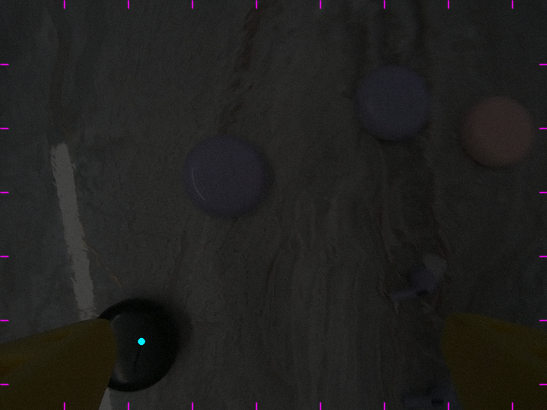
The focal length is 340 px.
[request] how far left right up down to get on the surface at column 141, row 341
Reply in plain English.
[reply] 74 mm left and 73 mm down, roughly.
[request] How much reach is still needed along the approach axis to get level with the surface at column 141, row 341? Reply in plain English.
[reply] Approx. 63 mm.
